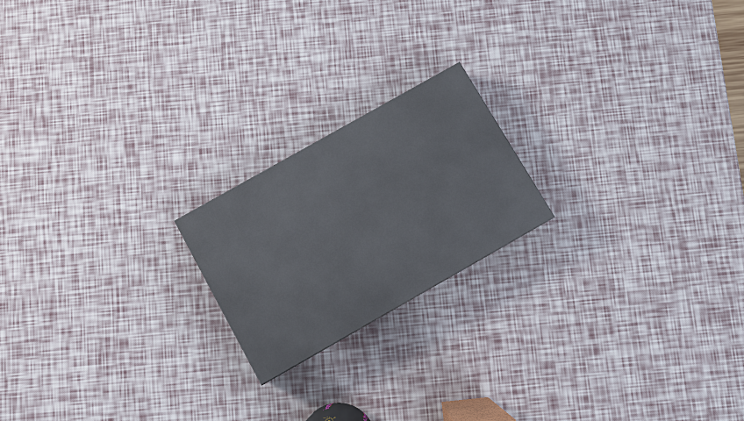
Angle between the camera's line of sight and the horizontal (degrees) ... 82
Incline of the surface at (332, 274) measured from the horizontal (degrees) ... 0
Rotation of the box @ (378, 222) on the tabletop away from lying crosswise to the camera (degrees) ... 30
